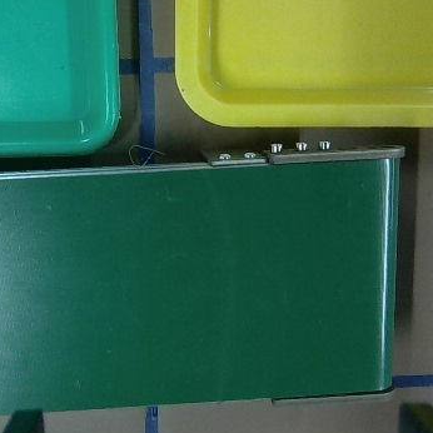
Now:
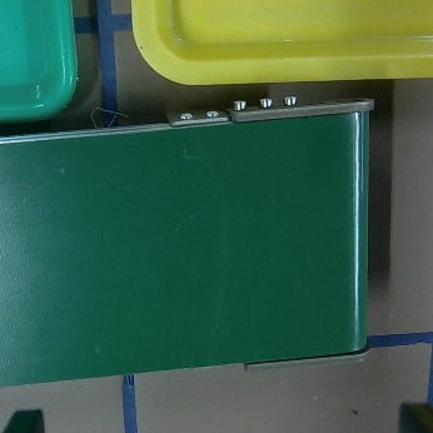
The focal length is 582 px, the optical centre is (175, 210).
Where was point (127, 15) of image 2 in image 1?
[169, 59]
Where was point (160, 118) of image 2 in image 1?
[197, 157]
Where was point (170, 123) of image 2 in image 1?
[210, 162]
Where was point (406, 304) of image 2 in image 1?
[427, 346]
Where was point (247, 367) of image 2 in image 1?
[274, 402]
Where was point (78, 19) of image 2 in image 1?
[122, 60]
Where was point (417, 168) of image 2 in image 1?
out of view
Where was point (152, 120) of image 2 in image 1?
[188, 159]
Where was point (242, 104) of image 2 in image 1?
[278, 147]
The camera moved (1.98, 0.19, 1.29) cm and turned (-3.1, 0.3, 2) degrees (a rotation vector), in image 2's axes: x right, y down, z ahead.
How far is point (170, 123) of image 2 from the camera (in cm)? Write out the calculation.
Same point in image 1: (210, 162)
Lens distortion: small
Corrected for the turn = (210, 162) rotated by (3.1, -0.3, -2) degrees = (205, 129)
Shift in x = 205 − 170 = 35 px
Pixels from centre = 205 − 175 = 30 px
Depth = (focal length × move right − pixels from centre × move ahead) ÷ shift = (582 × 1.98 − 30 × 1.29) ÷ 35 = (1152.36 − 38.7) ÷ 35 = 1113.66 ÷ 35 = 31.8 cm
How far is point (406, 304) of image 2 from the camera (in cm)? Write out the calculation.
Same point in image 1: (427, 346)
Lens distortion: small
Corrected for the turn = (427, 346) rotated by (3.1, -0.3, -2) degrees = (425, 304)
Shift in x = 425 − 406 = 19 px
Pixels from centre = 425 − 175 = 250 px
Depth = (focal length × move right − pixels from centre × move ahead) ÷ shift = (582 × 1.98 − 250 × 1.29) ÷ 19 = (1152.36 − 322.5) ÷ 19 = 829.86 ÷ 19 = 43.7 cm
